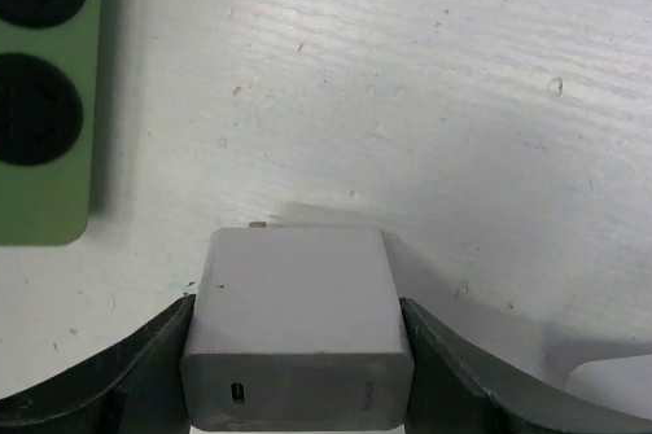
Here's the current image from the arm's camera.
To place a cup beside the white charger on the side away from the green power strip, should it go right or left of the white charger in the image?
Right.
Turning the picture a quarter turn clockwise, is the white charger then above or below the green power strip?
Below.
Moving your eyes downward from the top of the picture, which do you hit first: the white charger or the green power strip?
The green power strip.
